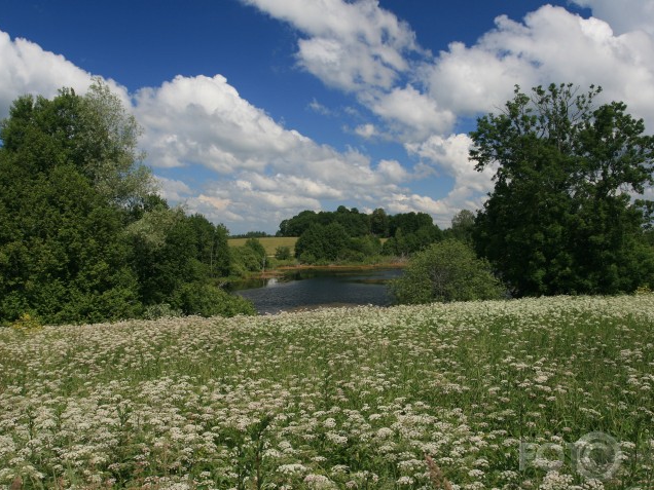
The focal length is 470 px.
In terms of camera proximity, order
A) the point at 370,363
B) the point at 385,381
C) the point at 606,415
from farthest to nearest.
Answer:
1. the point at 370,363
2. the point at 385,381
3. the point at 606,415

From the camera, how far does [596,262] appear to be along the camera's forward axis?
36.6 metres

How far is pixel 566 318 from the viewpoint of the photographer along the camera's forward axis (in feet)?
51.0

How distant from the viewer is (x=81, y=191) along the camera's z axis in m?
29.6

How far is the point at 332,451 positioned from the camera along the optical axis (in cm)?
587

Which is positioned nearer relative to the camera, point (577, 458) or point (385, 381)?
point (577, 458)

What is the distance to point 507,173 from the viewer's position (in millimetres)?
41136

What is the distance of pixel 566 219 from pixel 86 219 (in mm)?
34429

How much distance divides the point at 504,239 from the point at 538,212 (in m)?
3.83

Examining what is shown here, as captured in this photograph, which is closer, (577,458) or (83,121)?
(577,458)

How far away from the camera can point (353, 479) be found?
4.88 meters

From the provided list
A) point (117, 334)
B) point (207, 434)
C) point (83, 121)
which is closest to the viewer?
point (207, 434)

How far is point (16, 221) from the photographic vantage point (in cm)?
2825

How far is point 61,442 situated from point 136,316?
2872 centimetres

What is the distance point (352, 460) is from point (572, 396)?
12.8 ft

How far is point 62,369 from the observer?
35.9 ft

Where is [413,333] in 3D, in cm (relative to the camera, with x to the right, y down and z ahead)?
(249, 254, 1359)

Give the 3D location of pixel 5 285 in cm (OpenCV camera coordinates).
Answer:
(-1967, 246, 2825)

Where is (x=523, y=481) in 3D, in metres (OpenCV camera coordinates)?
(1.86, 2.24, 4.51)

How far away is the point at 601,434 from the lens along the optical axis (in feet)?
16.5

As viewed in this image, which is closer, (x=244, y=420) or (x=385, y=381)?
(x=244, y=420)

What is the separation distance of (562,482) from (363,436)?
2.03m

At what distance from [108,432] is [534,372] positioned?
7254 millimetres
